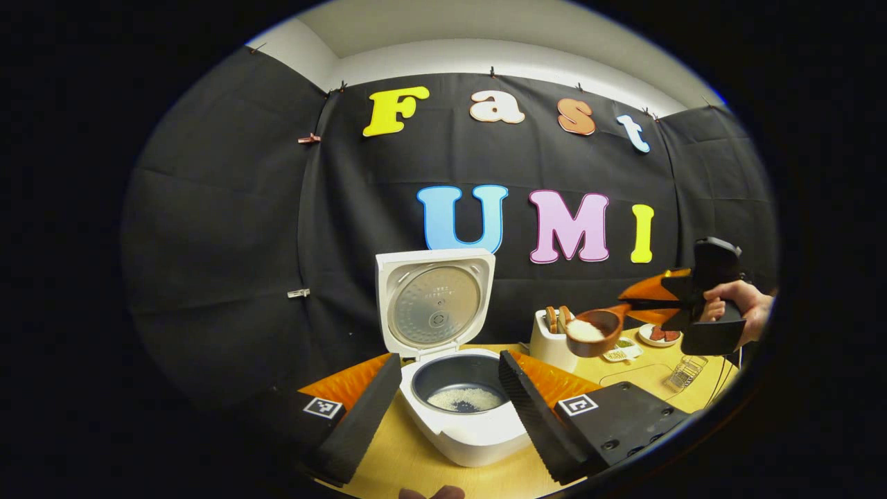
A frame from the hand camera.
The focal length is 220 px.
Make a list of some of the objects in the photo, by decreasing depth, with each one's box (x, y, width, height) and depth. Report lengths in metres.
- colorful letter cutout: [416, 185, 92, 68], 0.778 m
- colorful letter cutout: [362, 86, 68, 51], 0.753 m
- colorful letter cutout: [529, 190, 79, 73], 0.746 m
- colorful letter cutout: [469, 91, 56, 33], 0.729 m
- colorful letter cutout: [557, 98, 39, 37], 0.685 m
- white rice cooker: [376, 249, 155, 218], 0.412 m
- white rice: [428, 388, 74, 24], 0.378 m

